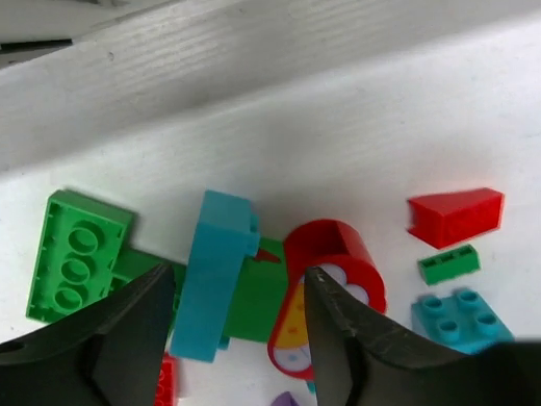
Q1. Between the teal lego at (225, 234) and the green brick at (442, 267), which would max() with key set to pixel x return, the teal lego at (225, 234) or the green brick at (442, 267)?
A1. the green brick

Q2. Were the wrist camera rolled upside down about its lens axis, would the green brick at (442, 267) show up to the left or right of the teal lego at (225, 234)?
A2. left

